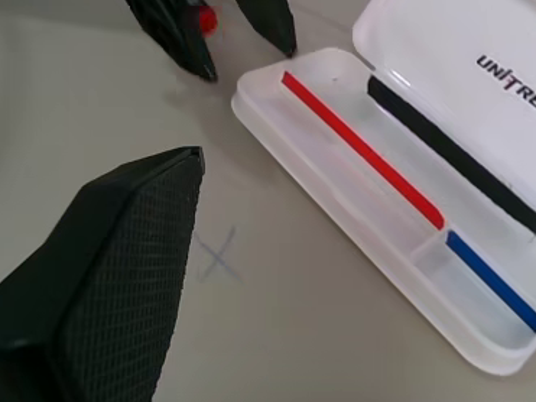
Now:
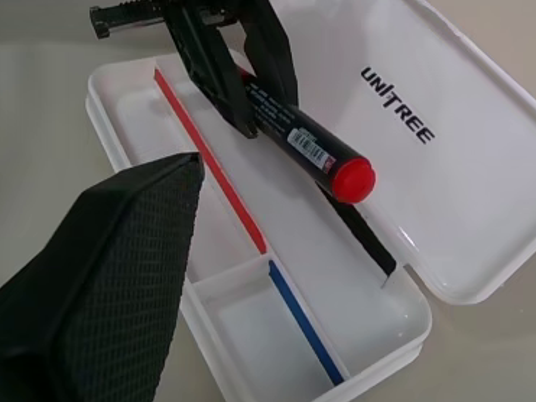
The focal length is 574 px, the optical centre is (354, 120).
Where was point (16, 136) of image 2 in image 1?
[59, 115]
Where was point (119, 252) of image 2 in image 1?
on the gripper
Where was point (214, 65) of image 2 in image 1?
moved
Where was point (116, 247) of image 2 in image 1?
on the gripper
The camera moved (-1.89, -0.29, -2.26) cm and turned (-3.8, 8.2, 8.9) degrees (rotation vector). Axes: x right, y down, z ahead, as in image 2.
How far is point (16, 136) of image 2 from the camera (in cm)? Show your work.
Match in image 1: (59, 115)
Lens distortion: small
Corrected for the turn = (59, 115) rotated by (3.8, -8.2, -8.9) degrees = (-54, 131)
Parallax in x = -54 - 16 = -70 px
Pixels from centre = -54 - 354 = -408 px
Depth = (focal length * move right - pixels from centre * move ahead) / parallax = (574 * (-1.89) - (-408) * (-2.26)) / (-70) = (-1084.86 - 922.08) / (-70) = -2006.94 / (-70) = 28.7 cm
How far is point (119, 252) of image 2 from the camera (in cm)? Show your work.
Match in image 1: it moves with the camera, so can't triangulate
Estimated depth ≈ 6.8 cm
